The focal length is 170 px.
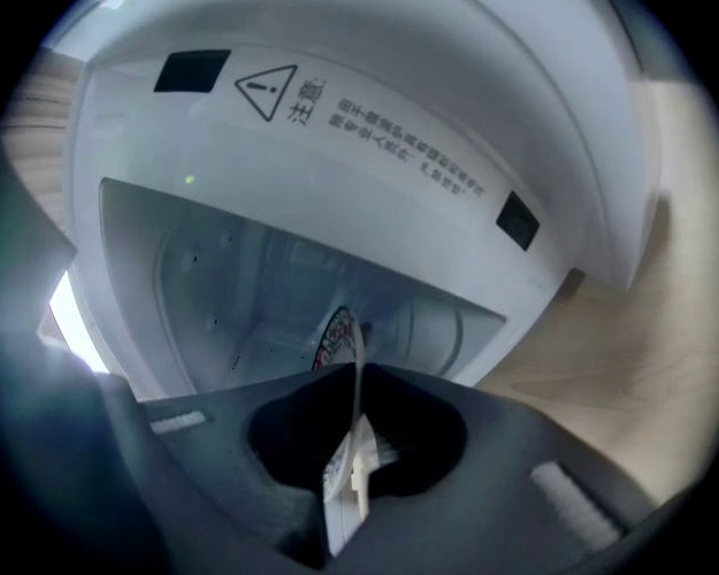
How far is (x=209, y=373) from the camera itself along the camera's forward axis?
0.578ft

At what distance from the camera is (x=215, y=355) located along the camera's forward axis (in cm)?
19.0

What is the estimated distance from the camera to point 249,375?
24.1 centimetres

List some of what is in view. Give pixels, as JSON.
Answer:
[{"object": "plate", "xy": [344, 337]}]

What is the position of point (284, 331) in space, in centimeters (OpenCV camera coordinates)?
(-16.1, 9.6, 35.4)

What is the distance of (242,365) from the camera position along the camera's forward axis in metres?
0.245

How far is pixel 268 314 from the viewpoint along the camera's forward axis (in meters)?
0.353

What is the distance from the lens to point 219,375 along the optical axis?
196mm

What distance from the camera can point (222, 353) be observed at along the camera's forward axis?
0.678 feet

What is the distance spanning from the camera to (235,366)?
0.770 feet
